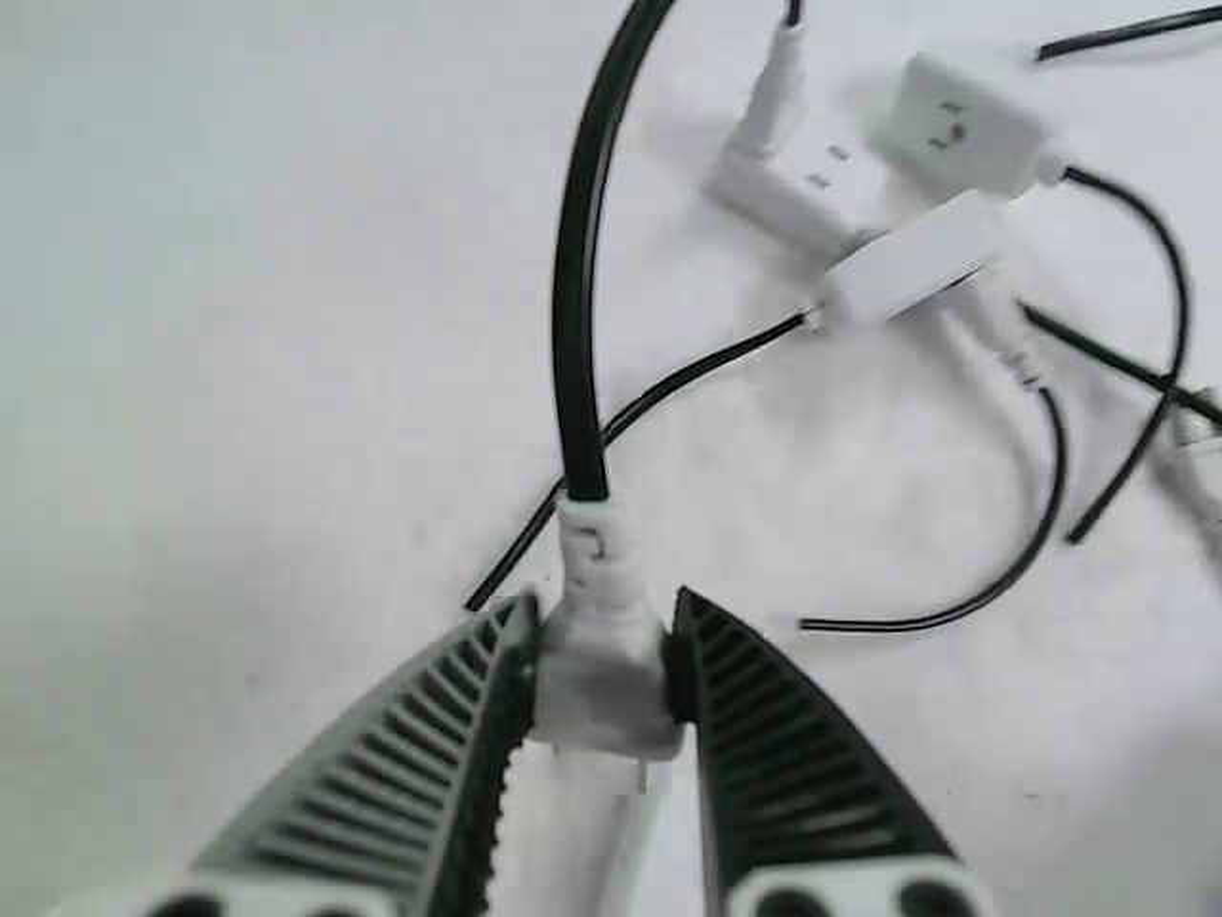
How long is the white outlet socket at x=915, y=260 at its longest point? Tell me briefly.
Answer: Looks like 2.1 in.
Measure the width of the white outlet socket at x=915, y=260 from the image. Tell me briefly.
Answer: Close to 0.8 in.
What is the distance between the camera and the white outlet socket at x=915, y=260? Answer in a sentence.
Answer: The white outlet socket at x=915, y=260 sits about 9.0 in away.
Compute the norm of the vector from the white two-prong plug at x=606, y=660 to the white outlet socket at x=915, y=260. Tell me briefly.
Answer: Around 6.3 in.
